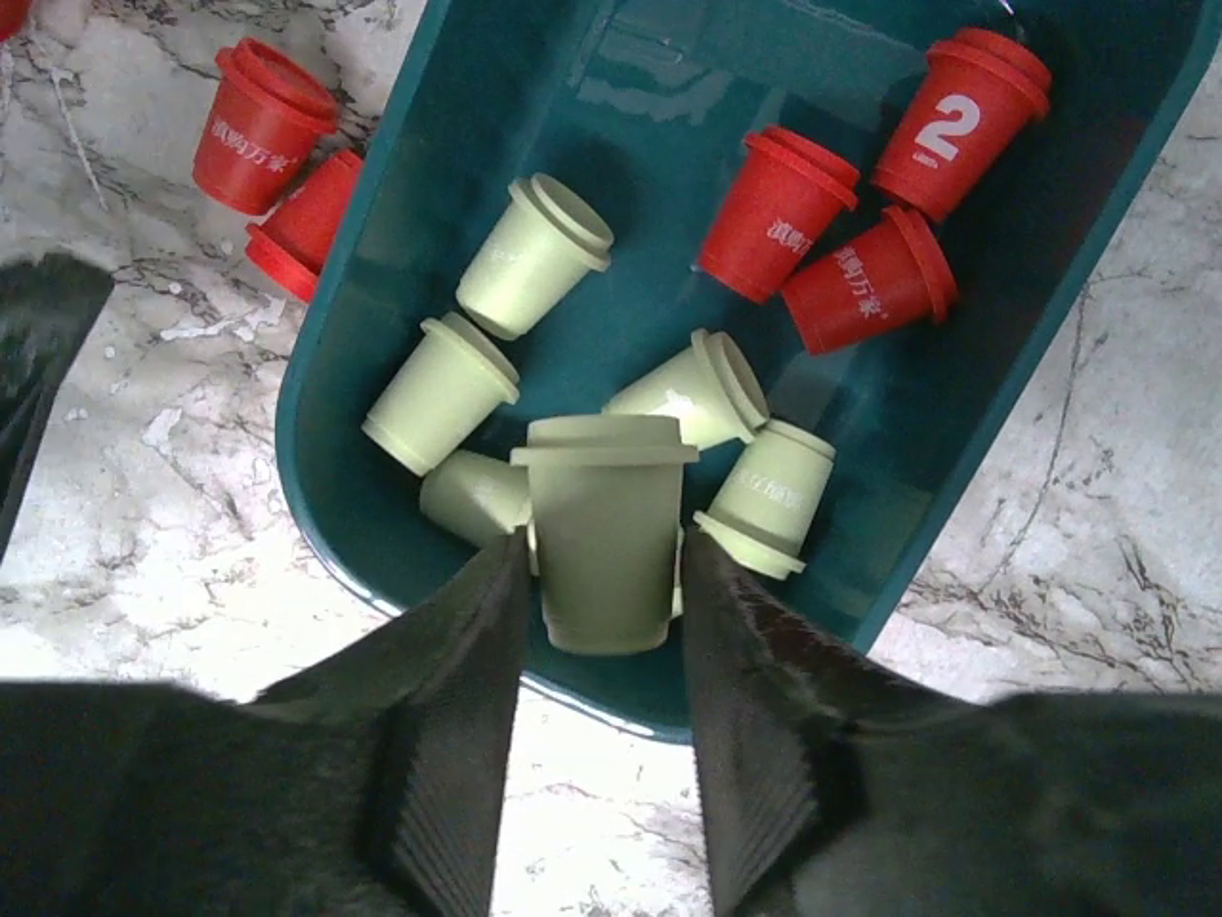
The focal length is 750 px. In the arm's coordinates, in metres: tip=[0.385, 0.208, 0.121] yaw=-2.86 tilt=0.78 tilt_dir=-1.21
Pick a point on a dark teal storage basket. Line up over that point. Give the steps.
Dark teal storage basket: at (631, 100)
Where the gripper would land: (586, 553)
Error right in the image ≈ 0.003 m
Error up in the image ≈ 0.122 m
Image right, in the arm's axes = (cos(yaw), sin(yaw)) = (cos(-2.86), sin(-2.86)) = (-0.961, -0.278)
Image up, in the arm's axes = (-sin(yaw), cos(yaw)) = (0.278, -0.961)
Move = error right × image right + error up × image up = 0.003 × (-0.961, -0.278) + 0.122 × (0.278, -0.961) = (0.031, -0.118) m
New position = tip + move = (0.385, 0.208) + (0.031, -0.118) = (0.416, 0.090) m
Length of the move = √(0.031² + (-0.118)²) = 0.122 m
Lined up to begin with (within 0.02 m)? 0.122 ≥ 0.02, so no
